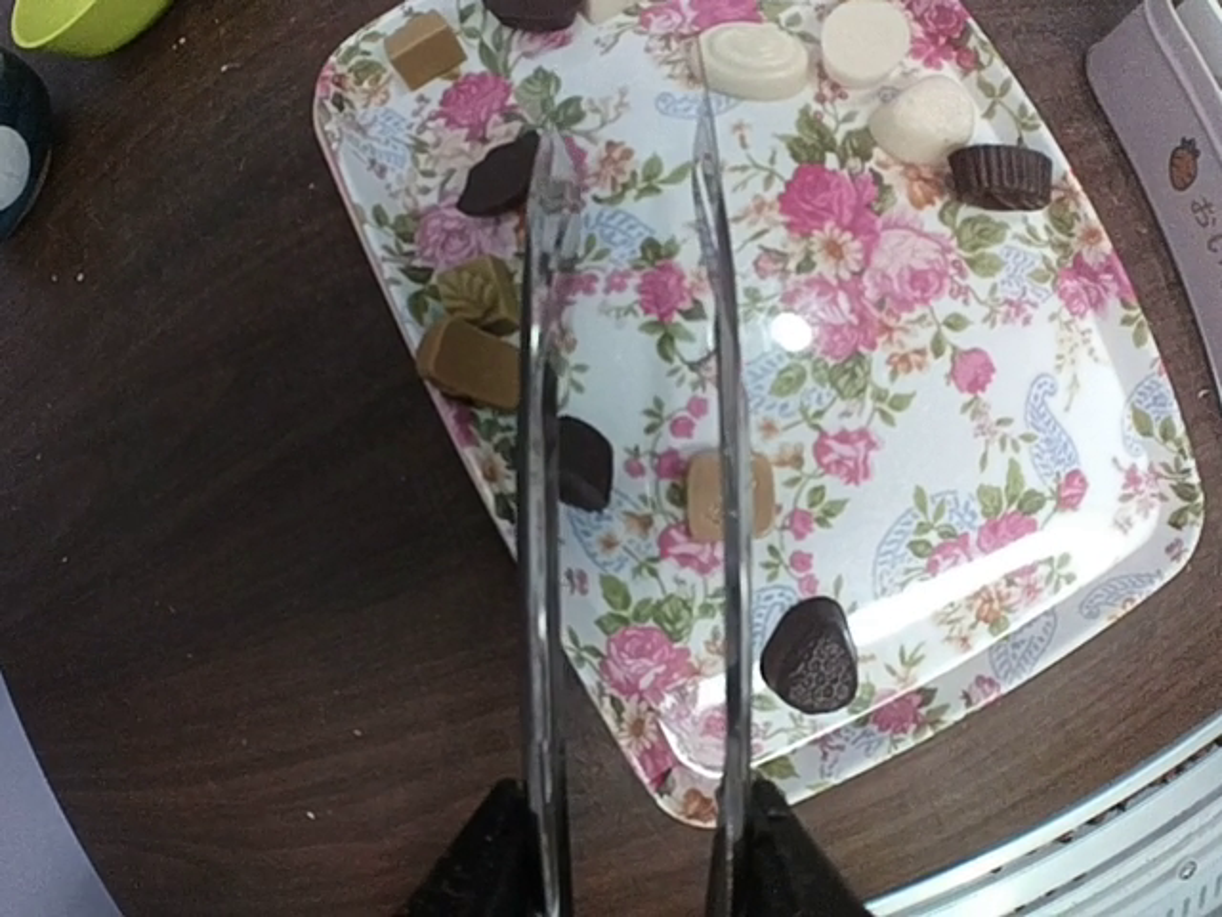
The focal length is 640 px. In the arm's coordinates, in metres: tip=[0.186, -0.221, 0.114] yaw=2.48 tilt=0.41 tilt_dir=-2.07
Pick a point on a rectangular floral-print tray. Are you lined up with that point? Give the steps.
Rectangular floral-print tray: at (969, 428)
Spot straight below the gripper: (657, 643)
Error right in the picture ≈ 0.097 m
Error up in the picture ≈ 0.066 m
Picture right, in the arm's axes = (cos(yaw), sin(yaw)) = (cos(2.48), sin(2.48)) = (-0.789, 0.614)
Picture up, in the arm's axes = (-sin(yaw), cos(yaw)) = (-0.614, -0.789)
Move = error right × picture right + error up × picture up = 0.097 × (-0.789, 0.614) + 0.066 × (-0.614, -0.789) = (-0.117, 0.007) m
New position = tip + move = (0.186, -0.221) + (-0.117, 0.007) = (0.069, -0.214) m
Length of the move = √((-0.117)² + 0.007²) = 0.117 m
Lined up (within 0.02 m)? 0.117 ≥ 0.02, so no
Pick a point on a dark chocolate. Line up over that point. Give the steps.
Dark chocolate: at (499, 182)
Spot straight below the gripper: (657, 643)
Error right in the picture ≈ -0.047 m
Error up in the picture ≈ 0.138 m
Picture right, in the arm's axes = (cos(yaw), sin(yaw)) = (cos(2.48), sin(2.48)) = (-0.789, 0.614)
Picture up, in the arm's axes = (-sin(yaw), cos(yaw)) = (-0.614, -0.789)
Move = error right × picture right + error up × picture up = -0.047 × (-0.789, 0.614) + 0.138 × (-0.614, -0.789) = (-0.048, -0.138) m
New position = tip + move = (0.186, -0.221) + (-0.048, -0.138) = (0.138, -0.359) m
Length of the move = √((-0.048)² + (-0.138)²) = 0.146 m
Lined up to begin with (within 0.02 m)? 0.146 ≥ 0.02, so no
